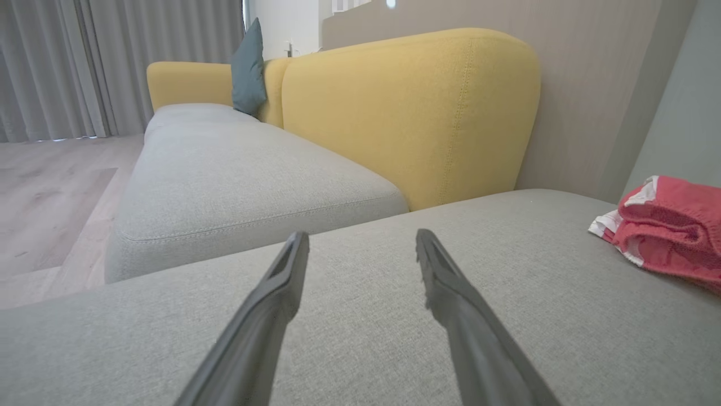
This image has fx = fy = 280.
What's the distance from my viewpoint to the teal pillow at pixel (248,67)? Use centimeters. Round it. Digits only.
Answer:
153
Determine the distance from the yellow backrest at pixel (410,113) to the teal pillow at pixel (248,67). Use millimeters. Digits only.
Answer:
1307
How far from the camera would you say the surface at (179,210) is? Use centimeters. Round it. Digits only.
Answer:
43
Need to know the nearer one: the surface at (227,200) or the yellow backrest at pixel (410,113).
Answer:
surface at (227,200)
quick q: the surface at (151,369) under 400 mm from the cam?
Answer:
Yep.
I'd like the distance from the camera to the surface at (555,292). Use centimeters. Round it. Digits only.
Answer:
24
